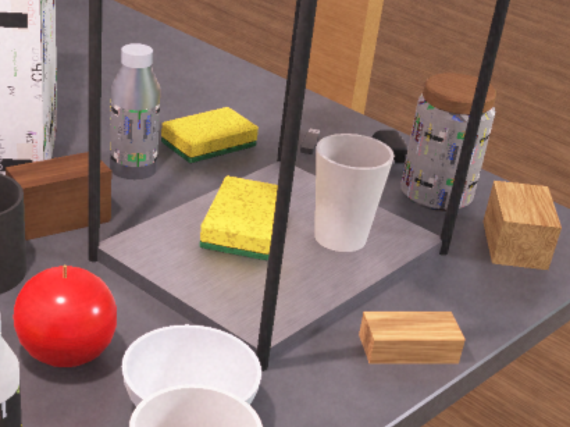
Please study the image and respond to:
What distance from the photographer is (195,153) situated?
1.063 metres

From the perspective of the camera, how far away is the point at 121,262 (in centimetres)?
86.5

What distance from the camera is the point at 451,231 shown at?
950 mm

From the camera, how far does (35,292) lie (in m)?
0.726

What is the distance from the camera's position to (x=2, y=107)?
91.9cm

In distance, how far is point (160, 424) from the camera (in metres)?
0.638

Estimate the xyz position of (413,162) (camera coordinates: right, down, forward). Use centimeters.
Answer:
(12.7, -5.0, 102.3)

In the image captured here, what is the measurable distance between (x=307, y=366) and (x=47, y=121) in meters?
0.383

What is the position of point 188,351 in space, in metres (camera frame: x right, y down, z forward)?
(-0.073, 0.105, 0.758)

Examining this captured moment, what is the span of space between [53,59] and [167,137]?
146 mm

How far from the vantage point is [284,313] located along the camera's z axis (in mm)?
827

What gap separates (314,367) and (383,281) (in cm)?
13.2

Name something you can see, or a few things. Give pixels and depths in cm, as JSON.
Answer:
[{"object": "block", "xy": [522, 226], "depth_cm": 93.8}, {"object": "bottle", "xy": [135, 116], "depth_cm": 98.8}]

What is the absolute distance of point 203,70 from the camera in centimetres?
128.5
